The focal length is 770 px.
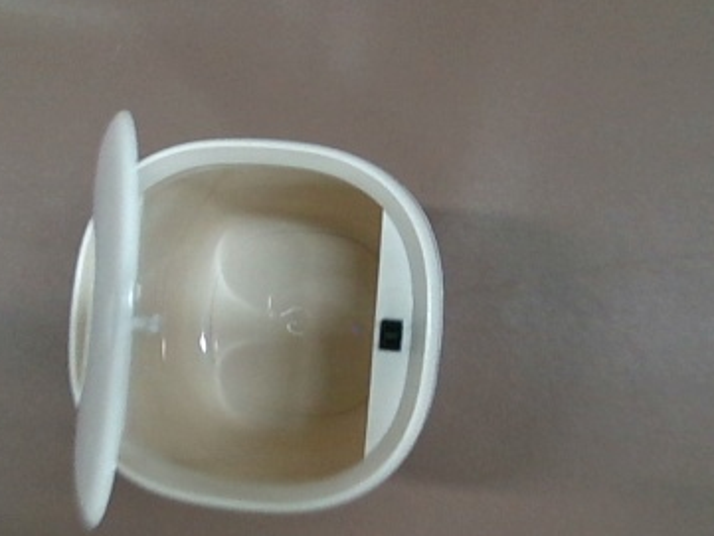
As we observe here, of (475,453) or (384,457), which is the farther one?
(475,453)

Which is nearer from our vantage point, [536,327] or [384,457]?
[384,457]

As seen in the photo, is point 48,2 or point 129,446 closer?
point 129,446

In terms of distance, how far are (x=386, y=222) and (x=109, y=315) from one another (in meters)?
0.098

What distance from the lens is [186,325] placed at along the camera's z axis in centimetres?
39.3

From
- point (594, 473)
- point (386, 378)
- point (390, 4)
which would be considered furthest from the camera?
point (390, 4)

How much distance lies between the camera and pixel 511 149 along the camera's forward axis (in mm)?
400

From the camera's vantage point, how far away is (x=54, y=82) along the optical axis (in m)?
0.424

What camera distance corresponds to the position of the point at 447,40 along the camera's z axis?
0.407m

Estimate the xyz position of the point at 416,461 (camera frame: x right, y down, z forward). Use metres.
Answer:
(0.031, 0.101, 0.393)

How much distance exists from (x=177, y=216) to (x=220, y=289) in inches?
2.69

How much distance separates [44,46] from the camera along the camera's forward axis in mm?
425

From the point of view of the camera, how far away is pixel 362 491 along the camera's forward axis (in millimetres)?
271

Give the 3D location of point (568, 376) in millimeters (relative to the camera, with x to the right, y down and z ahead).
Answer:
(108, 56, 390)

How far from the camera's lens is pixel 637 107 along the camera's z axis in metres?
0.397

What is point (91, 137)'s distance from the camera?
0.420m

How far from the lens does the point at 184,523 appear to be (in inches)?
15.73

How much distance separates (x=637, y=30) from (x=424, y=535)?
28.2cm

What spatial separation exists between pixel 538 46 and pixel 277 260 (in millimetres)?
175

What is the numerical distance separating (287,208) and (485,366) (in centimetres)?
12.9

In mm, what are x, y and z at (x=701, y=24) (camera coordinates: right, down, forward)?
(175, -124, 398)

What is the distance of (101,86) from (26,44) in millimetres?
52

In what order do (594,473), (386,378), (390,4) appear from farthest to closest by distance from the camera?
(390,4) → (594,473) → (386,378)
